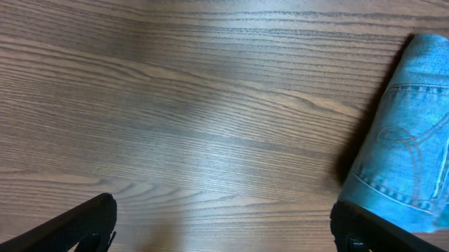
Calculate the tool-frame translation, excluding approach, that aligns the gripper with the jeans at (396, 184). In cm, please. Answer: 19.9cm to the right, 10.2cm down
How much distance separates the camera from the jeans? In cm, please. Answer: Roughly 26.1cm
